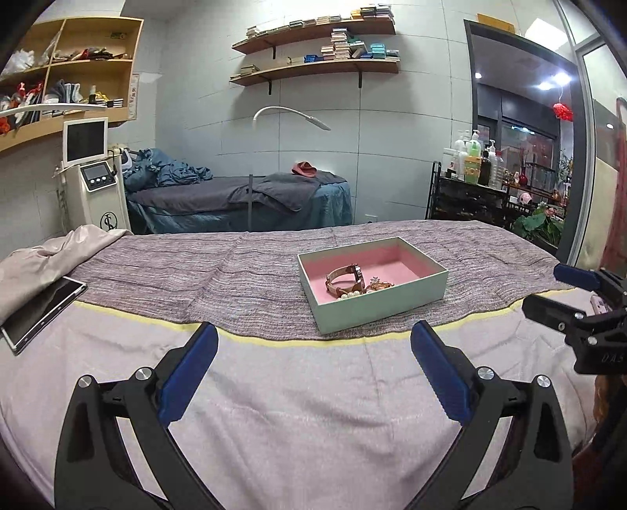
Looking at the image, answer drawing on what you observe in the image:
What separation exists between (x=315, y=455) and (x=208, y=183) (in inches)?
67.79

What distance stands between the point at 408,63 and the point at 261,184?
121.4 centimetres

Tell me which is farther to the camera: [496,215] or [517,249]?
[496,215]

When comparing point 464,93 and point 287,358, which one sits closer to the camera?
point 287,358

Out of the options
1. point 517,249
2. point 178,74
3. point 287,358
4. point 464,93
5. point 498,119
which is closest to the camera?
point 287,358

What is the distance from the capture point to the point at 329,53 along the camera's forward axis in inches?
43.02

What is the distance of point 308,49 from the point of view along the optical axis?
1.259 metres

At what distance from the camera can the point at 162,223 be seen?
1.324 m

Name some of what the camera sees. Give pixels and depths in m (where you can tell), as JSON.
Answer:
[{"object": "crumpled pink sheet", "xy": [47, 255]}, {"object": "bed cover", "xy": [298, 396], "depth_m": 0.197}, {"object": "grey-purple striped blanket", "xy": [196, 271], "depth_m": 0.429}]

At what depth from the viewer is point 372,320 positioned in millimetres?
304

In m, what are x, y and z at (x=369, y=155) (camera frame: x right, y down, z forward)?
(0.365, -0.627, 1.435)

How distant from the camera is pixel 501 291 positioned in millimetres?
308

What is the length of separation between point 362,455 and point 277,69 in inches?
70.80

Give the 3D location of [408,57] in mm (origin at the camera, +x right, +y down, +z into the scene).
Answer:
(605, -1236, 1054)

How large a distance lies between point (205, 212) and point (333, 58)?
46.70 inches

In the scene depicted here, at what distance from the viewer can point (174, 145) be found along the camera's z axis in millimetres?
2057

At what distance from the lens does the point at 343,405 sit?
0.608ft

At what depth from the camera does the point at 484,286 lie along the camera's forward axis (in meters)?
0.328
